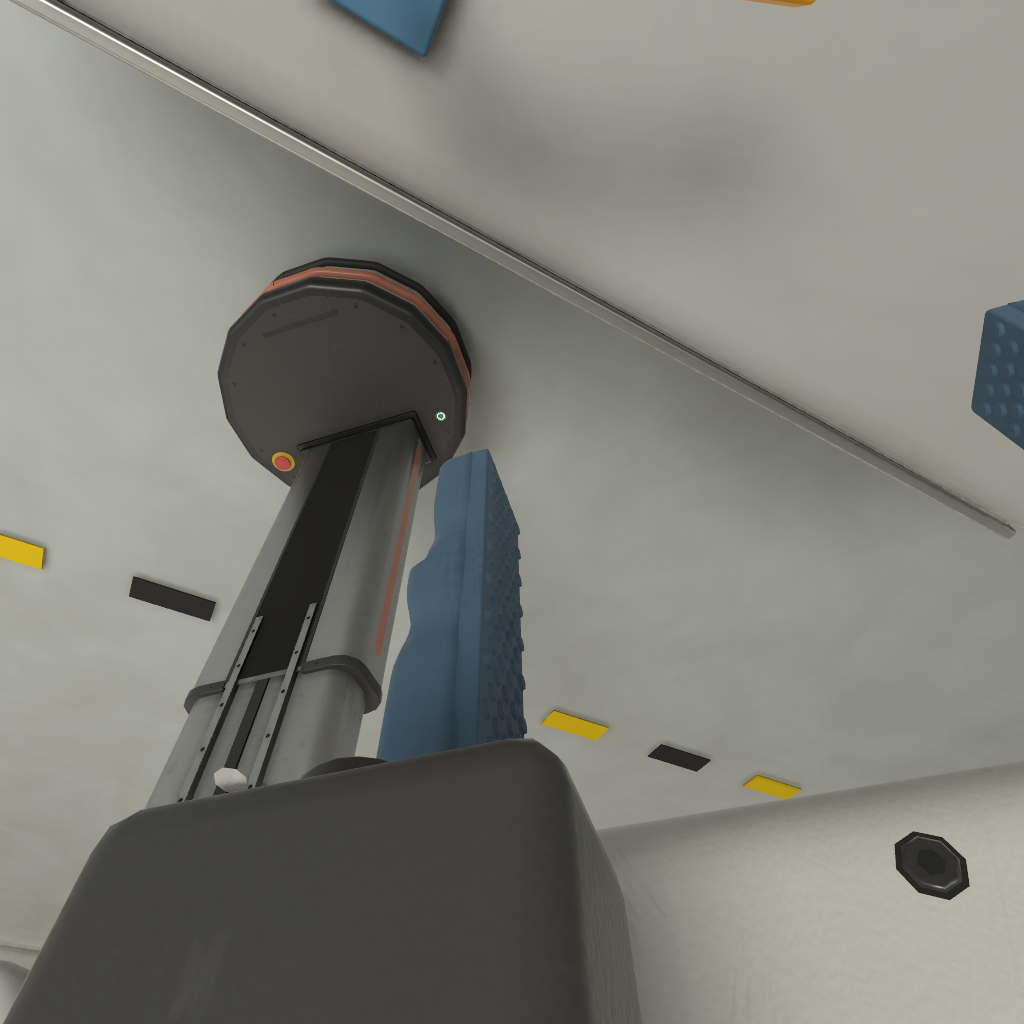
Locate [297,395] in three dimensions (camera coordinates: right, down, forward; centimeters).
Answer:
(-42.8, -23.2, 122.9)

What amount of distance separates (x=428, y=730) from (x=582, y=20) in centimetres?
51.2

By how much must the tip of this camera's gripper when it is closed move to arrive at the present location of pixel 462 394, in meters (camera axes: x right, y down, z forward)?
(-0.098, -0.230, 1.099)

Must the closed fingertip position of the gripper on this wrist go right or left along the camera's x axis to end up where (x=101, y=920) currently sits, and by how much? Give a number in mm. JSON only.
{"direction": "left", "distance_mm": 22}

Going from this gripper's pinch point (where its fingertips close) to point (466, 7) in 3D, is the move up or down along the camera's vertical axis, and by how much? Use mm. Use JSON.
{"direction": "up", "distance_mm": 340}

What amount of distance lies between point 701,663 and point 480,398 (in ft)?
4.039

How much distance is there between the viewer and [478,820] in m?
0.032

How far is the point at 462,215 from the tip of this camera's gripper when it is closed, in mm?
450

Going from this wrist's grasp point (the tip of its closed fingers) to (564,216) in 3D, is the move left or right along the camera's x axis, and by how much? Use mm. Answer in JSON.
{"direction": "right", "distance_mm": 44}

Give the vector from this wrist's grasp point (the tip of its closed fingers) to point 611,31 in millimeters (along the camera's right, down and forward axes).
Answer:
(71, -330, 295)

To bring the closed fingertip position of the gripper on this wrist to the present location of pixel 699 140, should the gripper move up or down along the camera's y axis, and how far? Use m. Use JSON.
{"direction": "up", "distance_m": 0.278}

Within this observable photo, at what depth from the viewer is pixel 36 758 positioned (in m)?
2.399

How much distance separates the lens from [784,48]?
43.8 cm

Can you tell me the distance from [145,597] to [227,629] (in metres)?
1.227

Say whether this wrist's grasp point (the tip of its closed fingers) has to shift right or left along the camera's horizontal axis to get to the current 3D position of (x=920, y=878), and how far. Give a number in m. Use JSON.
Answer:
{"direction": "right", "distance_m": 0.029}

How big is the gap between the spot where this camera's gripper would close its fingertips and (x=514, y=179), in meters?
0.433

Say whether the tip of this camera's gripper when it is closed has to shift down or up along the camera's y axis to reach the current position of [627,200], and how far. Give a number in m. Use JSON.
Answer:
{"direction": "up", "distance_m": 0.245}

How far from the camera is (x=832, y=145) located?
0.474 metres

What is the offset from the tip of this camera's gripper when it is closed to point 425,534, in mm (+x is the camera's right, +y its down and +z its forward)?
(-245, 70, 1617)

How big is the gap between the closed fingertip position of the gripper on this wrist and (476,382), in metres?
1.377
